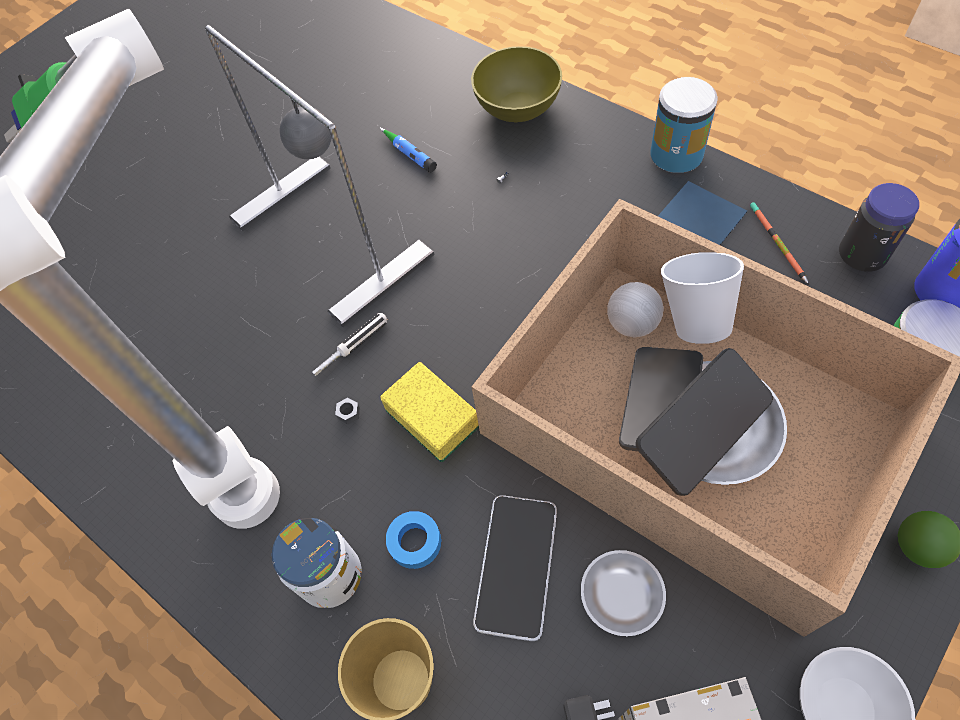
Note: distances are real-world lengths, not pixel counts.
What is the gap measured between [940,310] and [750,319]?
0.218 m

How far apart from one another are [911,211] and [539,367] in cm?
46.5

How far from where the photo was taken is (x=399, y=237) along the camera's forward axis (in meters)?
1.053

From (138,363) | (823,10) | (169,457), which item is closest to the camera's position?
(138,363)

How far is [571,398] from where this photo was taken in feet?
2.983

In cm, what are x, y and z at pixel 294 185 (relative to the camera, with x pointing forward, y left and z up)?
(109.9, 26.8, 25.2)

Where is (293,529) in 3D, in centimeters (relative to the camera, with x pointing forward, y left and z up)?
(75.1, 18.4, -16.7)

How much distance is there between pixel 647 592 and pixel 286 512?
0.408 m

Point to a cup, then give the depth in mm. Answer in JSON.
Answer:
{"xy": [705, 301], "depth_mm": 804}

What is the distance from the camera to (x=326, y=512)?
2.840ft

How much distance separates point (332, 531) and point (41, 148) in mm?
416

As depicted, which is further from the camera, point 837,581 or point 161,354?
point 161,354

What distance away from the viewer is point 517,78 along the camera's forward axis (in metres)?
1.171

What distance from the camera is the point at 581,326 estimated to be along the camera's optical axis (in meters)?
0.957

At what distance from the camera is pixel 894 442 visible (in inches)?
32.32

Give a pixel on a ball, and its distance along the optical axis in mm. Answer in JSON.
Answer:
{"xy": [635, 309], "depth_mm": 892}

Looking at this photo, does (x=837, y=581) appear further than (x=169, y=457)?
No

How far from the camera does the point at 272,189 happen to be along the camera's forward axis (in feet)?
3.605

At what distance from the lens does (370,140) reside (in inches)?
45.22
